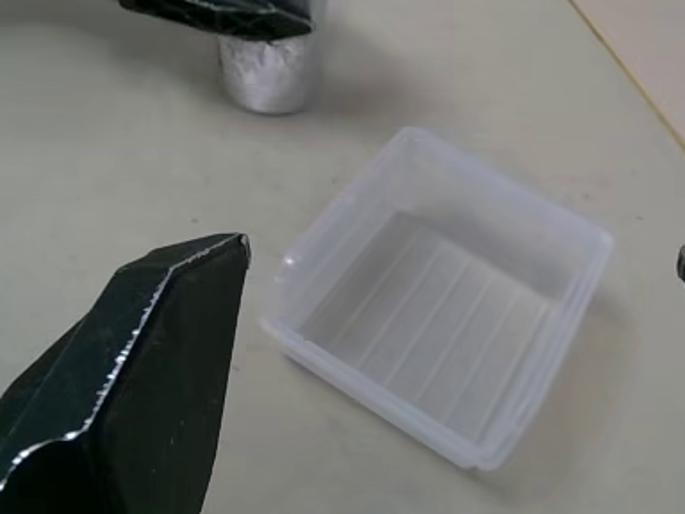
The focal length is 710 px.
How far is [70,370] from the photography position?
0.067 metres

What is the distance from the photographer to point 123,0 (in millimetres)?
303

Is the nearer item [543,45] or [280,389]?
[280,389]

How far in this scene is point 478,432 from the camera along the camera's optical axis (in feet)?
0.855

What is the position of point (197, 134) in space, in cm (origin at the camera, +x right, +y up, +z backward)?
(-6.6, 5.6, -32.9)

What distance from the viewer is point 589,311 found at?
0.298 metres

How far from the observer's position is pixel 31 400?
0.214 ft

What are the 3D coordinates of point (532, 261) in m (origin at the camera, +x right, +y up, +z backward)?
(0.084, -0.002, -0.309)

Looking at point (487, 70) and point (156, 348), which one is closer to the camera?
point (156, 348)

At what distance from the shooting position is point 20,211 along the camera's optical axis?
0.964 ft

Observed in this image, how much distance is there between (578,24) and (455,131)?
139mm

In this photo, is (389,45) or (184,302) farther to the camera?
(389,45)

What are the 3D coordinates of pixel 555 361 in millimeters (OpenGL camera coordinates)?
(84, -41, -274)

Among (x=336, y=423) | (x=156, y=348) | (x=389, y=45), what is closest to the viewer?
(x=156, y=348)

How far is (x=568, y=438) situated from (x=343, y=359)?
8.9 centimetres

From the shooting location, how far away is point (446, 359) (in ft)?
0.912

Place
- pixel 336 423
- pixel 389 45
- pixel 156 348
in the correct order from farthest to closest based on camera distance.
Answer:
pixel 389 45
pixel 336 423
pixel 156 348

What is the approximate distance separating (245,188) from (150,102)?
6.7cm

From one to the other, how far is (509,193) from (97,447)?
275 mm

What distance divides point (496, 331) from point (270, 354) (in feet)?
0.300

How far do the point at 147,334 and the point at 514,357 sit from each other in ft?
0.757

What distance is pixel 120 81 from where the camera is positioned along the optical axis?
34.2 centimetres

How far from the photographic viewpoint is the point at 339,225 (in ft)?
0.981
